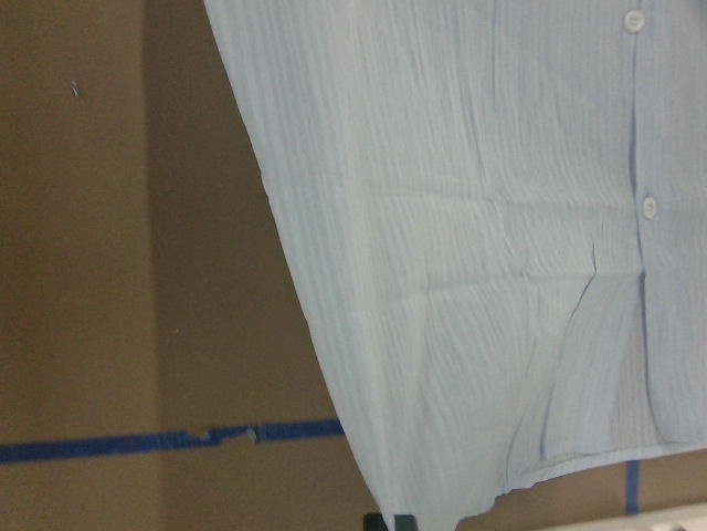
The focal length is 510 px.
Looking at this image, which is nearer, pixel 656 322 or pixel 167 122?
pixel 167 122

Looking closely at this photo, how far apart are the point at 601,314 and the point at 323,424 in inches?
7.22

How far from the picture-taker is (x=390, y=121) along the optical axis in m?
0.255

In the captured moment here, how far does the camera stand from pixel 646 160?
0.318 metres

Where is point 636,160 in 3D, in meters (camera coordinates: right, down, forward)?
(0.174, -0.066, 0.316)

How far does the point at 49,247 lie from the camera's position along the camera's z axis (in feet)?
0.800

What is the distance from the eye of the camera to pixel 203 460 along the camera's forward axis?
268 millimetres

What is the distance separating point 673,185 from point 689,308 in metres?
0.081

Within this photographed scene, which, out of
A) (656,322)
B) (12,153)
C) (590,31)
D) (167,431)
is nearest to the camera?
(12,153)

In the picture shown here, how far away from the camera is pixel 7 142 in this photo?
237mm

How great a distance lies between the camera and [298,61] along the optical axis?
0.226 m

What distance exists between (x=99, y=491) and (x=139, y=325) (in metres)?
0.086

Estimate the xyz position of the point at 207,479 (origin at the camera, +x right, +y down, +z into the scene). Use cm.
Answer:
(-7.7, 11.1, 26.9)

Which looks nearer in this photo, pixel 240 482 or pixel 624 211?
pixel 240 482

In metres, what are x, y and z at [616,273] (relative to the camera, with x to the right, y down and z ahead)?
(0.163, 0.003, 0.318)

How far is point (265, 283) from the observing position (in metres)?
0.269

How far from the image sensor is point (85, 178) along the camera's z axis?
0.805 ft

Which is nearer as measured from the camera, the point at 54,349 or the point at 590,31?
the point at 54,349

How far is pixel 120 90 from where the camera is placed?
0.246m

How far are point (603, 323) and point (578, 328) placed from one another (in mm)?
20

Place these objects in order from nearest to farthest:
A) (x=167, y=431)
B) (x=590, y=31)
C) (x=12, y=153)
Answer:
(x=12, y=153) → (x=167, y=431) → (x=590, y=31)

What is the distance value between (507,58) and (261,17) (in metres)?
0.140

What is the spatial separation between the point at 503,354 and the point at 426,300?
58mm
